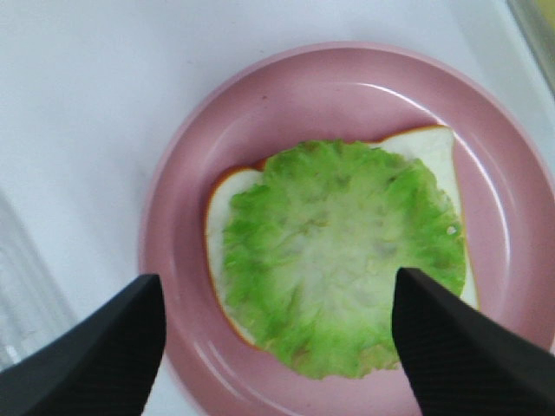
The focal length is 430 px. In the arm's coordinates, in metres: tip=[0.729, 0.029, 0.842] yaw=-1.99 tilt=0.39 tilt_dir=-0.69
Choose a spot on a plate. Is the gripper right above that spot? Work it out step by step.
Plate: at (351, 91)
Where the gripper would land: (253, 258)
Error right in the picture: about 0.051 m
Error up in the picture: about 0.085 m
Picture right, in the arm's axes = (cos(yaw), sin(yaw)) = (cos(-1.99), sin(-1.99)) = (-0.407, -0.913)
Picture up, in the arm's axes = (-sin(yaw), cos(yaw)) = (0.913, -0.407)
Move = error right * picture right + error up * picture up = 0.051 * (-0.407, -0.913) + 0.085 * (0.913, -0.407) = (0.057, -0.081) m
Goal = tip + move = (0.729, 0.029) + (0.057, -0.081) = (0.786, -0.052) m
Length of the move = sqrt(0.057^2 + (-0.081)^2) = 0.099 m
Lined up (within 0.02 m)? 0.099 >= 0.02, so no
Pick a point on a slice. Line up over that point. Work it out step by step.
Slice: at (310, 234)
Where the gripper would land: (253, 258)
Error right in the picture: about 0.026 m
Error up in the picture: about 0.012 m
Picture right, in the arm's axes = (cos(yaw), sin(yaw)) = (cos(-1.99), sin(-1.99)) = (-0.407, -0.913)
Picture up, in the arm's axes = (-sin(yaw), cos(yaw)) = (0.913, -0.407)
Move = error right * picture right + error up * picture up = 0.026 * (-0.407, -0.913) + 0.012 * (0.913, -0.407) = (0.000, -0.029) m
Goal = tip + move = (0.729, 0.029) + (0.000, -0.029) = (0.729, 0.000) m
Length of the move = sqrt(0.000^2 + (-0.029)^2) = 0.029 m
Lined up already (within 0.02 m)? 0.029 >= 0.02, so no
